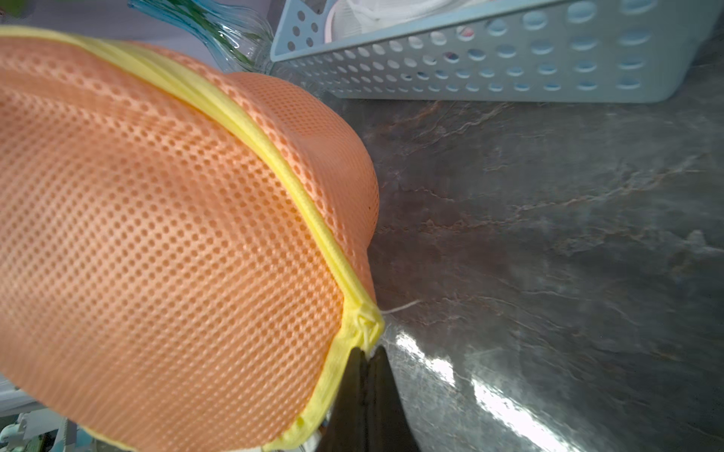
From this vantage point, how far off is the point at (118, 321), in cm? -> 7.2 centimetres, roughly.
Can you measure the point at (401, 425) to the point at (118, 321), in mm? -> Around 82 millimetres.
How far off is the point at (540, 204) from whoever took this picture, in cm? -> I'd estimate 14.9 centimetres.
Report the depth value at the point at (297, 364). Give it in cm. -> It's roughly 8.2 centimetres from the lens.
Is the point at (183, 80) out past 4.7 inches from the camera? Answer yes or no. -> no
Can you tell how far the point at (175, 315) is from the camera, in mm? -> It's roughly 73 millimetres from the lens.
